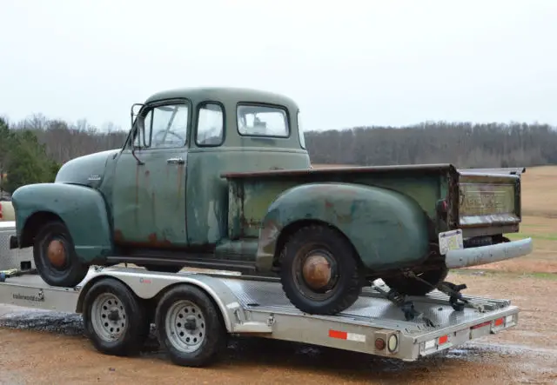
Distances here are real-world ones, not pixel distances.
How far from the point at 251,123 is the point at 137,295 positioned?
2.09 meters

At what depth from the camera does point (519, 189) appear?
6.98m

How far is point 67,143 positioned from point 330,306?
4744 centimetres

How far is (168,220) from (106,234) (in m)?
0.85

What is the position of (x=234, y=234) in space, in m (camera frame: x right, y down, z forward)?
(-0.42, 0.40, 7.00)

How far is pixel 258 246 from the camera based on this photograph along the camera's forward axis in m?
6.34

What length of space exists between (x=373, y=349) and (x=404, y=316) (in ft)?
2.65

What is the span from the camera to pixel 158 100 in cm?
754

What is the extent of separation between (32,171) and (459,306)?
43.0 m

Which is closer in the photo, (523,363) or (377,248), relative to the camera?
(377,248)

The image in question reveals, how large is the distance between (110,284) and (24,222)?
1.67m

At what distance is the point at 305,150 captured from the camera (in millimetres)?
8195

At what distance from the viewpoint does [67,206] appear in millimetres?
7805

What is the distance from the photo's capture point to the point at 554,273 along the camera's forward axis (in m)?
14.2

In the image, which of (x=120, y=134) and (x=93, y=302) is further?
(x=120, y=134)

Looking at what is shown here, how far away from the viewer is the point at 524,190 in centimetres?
5831

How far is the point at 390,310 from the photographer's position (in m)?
6.66

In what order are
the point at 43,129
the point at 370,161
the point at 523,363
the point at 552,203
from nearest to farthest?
the point at 523,363 → the point at 370,161 → the point at 552,203 → the point at 43,129

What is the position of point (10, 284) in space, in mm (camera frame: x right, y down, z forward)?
(-3085, 1060, 8453)

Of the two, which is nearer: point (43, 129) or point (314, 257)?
point (314, 257)

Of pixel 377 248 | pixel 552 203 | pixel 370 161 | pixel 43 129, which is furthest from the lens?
pixel 43 129

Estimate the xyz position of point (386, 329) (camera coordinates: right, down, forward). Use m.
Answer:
(0.84, 1.06, 5.68)

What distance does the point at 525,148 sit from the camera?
1793 inches
